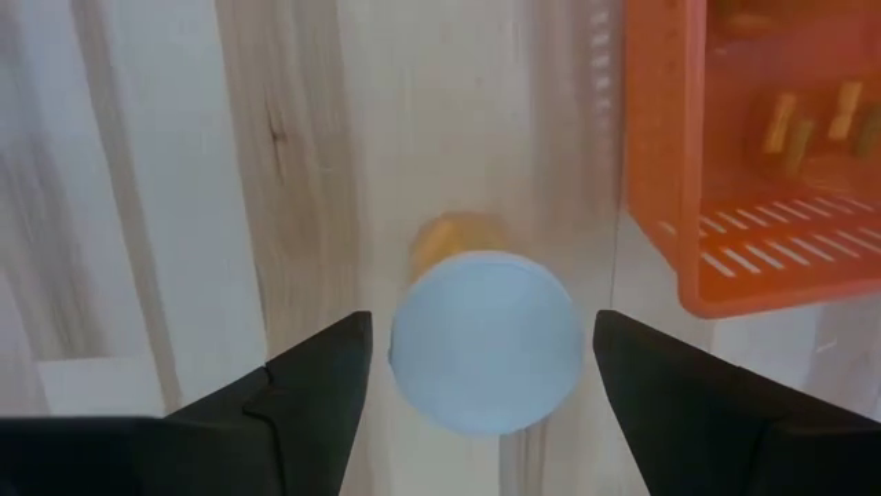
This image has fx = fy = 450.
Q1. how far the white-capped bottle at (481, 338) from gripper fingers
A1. 1.1 centimeters

